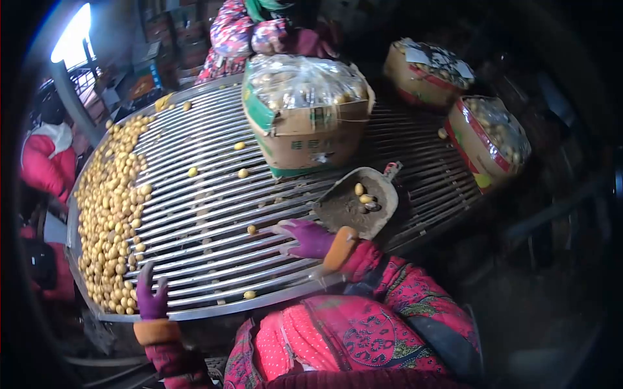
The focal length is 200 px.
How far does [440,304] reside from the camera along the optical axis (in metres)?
0.21

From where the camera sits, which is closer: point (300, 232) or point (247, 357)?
point (247, 357)

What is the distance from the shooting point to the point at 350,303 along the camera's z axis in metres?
0.27

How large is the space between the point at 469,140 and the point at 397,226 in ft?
1.70

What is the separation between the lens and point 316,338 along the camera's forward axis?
8.89 inches

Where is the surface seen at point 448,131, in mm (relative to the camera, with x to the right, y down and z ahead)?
(656, -340, 842)

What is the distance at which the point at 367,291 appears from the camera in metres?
0.39

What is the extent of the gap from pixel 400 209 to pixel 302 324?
1.733 ft

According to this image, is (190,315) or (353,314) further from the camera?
(190,315)

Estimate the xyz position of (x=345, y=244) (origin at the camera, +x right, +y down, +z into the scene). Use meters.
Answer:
(0.047, 0.092, 0.380)

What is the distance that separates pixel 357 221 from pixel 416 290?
32.8 centimetres

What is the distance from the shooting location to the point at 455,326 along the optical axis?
6.18 inches

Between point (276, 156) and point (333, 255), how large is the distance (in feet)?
1.00

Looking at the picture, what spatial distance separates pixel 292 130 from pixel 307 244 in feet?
0.87

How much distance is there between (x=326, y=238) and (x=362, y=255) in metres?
0.08

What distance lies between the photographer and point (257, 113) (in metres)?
0.44

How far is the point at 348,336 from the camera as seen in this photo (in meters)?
0.20

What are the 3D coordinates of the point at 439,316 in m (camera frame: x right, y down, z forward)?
(0.147, 0.149, 0.184)

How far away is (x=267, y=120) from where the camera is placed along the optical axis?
431 mm

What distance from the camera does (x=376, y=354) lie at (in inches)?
6.07

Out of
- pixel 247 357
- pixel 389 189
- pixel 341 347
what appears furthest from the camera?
pixel 389 189

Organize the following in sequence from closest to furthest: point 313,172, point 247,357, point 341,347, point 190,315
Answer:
point 341,347 < point 247,357 < point 190,315 < point 313,172

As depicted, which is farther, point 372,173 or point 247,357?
point 372,173
